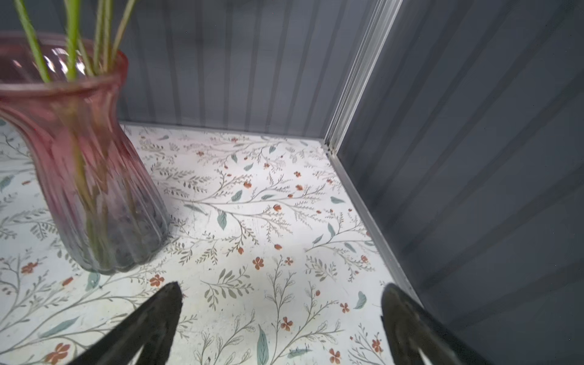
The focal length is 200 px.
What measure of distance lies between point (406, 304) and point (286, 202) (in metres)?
0.315

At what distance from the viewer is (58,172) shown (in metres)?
0.162

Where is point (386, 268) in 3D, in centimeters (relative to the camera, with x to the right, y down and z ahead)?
(17.2, 13.9, 33.4)

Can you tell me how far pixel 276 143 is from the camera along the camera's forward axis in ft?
1.716

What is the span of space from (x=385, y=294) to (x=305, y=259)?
23.5 centimetres

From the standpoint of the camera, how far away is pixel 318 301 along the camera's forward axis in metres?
0.274

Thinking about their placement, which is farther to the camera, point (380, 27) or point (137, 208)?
point (380, 27)

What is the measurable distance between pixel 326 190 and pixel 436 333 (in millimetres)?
378

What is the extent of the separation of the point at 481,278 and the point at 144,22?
664 mm

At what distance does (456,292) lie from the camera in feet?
0.982

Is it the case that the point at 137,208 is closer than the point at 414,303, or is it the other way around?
the point at 414,303

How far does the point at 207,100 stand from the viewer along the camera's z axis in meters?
0.496

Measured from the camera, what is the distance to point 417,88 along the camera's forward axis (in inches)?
14.29

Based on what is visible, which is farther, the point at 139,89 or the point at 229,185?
the point at 139,89

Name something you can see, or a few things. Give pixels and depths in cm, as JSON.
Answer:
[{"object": "pink vase", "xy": [88, 176], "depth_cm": 17.2}]

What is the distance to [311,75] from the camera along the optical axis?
19.74 inches

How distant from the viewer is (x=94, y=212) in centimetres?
18.9

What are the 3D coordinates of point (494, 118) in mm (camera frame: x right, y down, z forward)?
(270, -70, 259)
